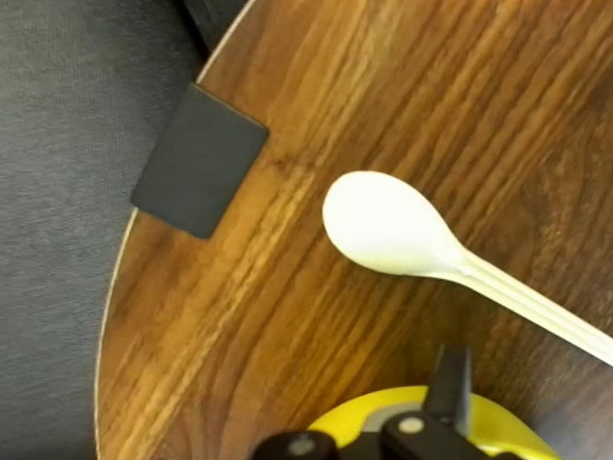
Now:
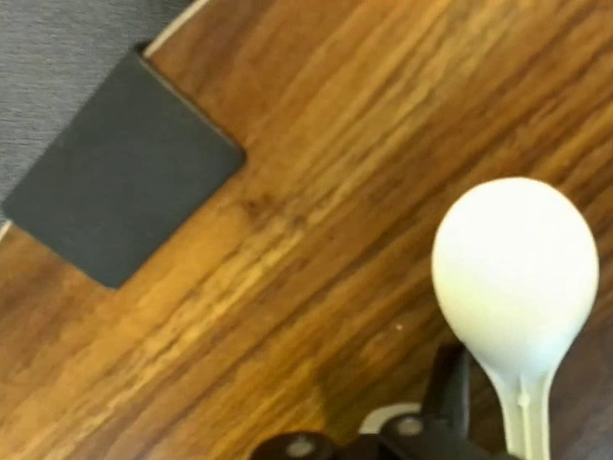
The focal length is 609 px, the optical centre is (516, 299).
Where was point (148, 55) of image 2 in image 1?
[198, 81]
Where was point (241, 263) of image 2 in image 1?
[281, 203]
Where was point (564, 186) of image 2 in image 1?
[468, 102]
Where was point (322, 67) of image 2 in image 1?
[301, 64]
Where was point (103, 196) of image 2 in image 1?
[189, 178]
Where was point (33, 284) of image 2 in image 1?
[156, 249]
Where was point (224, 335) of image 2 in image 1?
[281, 256]
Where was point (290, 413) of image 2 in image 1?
[336, 302]
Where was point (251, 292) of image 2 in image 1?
[291, 222]
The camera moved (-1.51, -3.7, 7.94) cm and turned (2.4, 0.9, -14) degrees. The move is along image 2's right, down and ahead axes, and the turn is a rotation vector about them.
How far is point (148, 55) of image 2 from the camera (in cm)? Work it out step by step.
Same point in image 1: (198, 81)
Lens distortion: small
Corrected for the turn = (198, 81) rotated by (-2.4, -0.9, 14) degrees = (250, 37)
Shift in x = 250 - 148 = 102 px
Pixels from centre = 250 - 516 = -266 px
Depth = (focal length · move right - pixels from centre · move ahead) / shift = (609 · (-1.51) - (-266) · 7.94) / 102 = (-919.59 - (-2112.04)) / 102 = 1192.45 / 102 = 11.7 cm
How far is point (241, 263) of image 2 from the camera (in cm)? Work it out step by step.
Same point in image 1: (281, 203)
Lens distortion: small
Corrected for the turn = (281, 203) rotated by (-2.4, -0.9, 14) degrees = (299, 173)
Shift in y = 173 - 263 = -90 px
Pixels from centre = 173 - 299 = -126 px
Depth = (focal length · move down - pixels from centre · move ahead) / shift = (609 · (-3.7) - (-126) · 7.94) / (-90) = (-2253.3 - (-1000.44)) / (-90) = -1252.86 / (-90) = 13.9 cm
